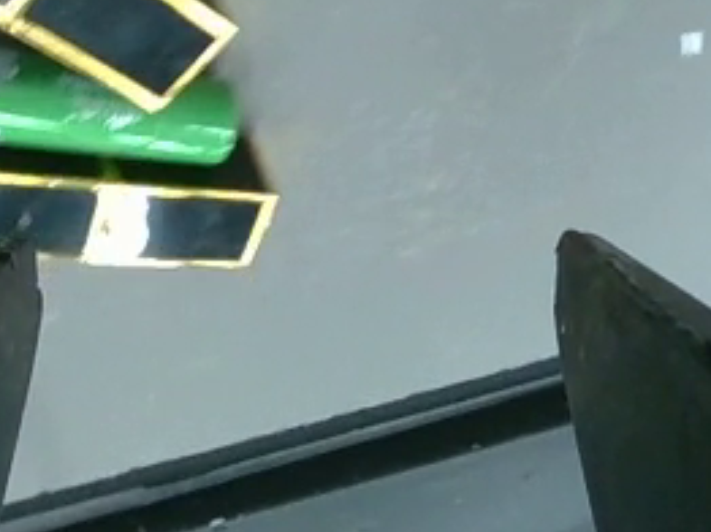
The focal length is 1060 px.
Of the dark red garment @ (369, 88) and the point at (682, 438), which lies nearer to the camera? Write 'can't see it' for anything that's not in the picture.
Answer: can't see it
